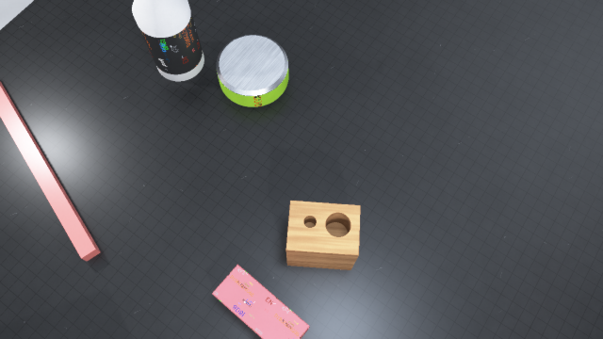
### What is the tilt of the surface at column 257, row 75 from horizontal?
about 0°

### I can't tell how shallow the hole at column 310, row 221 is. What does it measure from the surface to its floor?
about 2.3cm

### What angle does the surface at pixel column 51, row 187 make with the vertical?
about 90°

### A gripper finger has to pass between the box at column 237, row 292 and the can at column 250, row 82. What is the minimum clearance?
about 19.3cm

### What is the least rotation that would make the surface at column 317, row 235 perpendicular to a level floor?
about 90°

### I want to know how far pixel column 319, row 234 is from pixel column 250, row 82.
about 20.7cm

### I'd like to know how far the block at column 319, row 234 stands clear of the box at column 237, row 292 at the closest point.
about 3.5cm

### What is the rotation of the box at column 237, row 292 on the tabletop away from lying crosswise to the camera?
about 40°

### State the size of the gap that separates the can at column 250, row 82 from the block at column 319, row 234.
about 14.6cm

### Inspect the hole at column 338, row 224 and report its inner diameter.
about 2.4cm

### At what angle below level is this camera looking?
about 68°

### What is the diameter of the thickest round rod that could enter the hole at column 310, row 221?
about 1.2cm

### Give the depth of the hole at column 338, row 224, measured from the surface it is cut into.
about 3.4cm

